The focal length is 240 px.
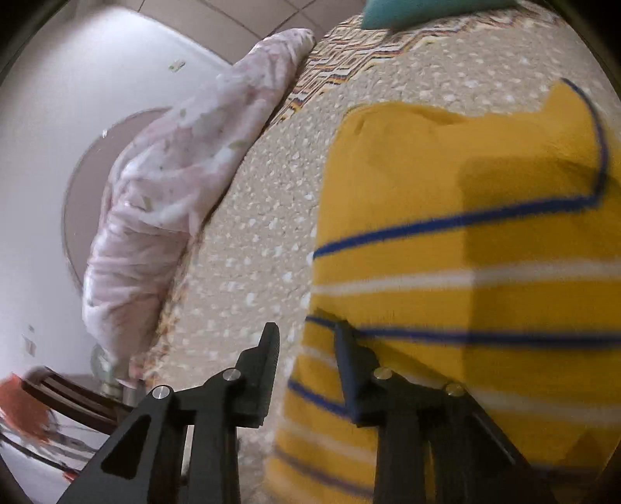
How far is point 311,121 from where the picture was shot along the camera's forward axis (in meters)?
0.355

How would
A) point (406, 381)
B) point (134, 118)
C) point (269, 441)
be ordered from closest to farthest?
point (406, 381)
point (269, 441)
point (134, 118)

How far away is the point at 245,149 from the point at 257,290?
0.432 meters

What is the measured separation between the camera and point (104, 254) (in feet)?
1.541

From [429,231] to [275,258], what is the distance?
0.606 ft

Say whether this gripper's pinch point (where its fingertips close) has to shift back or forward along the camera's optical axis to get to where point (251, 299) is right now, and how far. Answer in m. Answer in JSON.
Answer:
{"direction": "forward", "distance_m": 0.137}

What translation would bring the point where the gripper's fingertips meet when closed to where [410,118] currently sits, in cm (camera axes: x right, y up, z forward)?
(7.3, 14.4, 0.6)

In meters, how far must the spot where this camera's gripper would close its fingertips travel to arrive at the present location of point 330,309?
0.022

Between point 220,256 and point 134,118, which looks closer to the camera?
point 220,256

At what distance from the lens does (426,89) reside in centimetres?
19.0

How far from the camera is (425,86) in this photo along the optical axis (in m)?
0.194

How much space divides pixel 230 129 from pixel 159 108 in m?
1.252

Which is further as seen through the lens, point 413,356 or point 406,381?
point 413,356

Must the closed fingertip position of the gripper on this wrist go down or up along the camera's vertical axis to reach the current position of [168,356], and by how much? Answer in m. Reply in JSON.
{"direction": "down", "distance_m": 0.140}

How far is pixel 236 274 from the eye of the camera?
313 millimetres

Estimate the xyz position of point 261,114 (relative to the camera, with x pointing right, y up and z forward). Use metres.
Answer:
(-0.122, 0.415, 0.540)

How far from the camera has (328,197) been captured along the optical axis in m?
0.171

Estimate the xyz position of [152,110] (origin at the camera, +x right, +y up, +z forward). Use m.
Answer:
(-1.036, 1.059, 1.085)

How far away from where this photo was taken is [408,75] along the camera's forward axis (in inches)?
8.73

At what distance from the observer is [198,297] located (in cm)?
38.2

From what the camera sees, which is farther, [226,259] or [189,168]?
[189,168]

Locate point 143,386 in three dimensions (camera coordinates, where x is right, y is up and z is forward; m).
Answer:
(-0.456, -0.330, 0.493)

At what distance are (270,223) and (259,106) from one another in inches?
17.96

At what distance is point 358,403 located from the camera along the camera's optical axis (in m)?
0.067

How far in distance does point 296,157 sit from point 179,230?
0.395 metres

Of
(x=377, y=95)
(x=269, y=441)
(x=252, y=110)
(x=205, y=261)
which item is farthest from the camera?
(x=252, y=110)

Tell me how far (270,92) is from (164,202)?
1.400ft
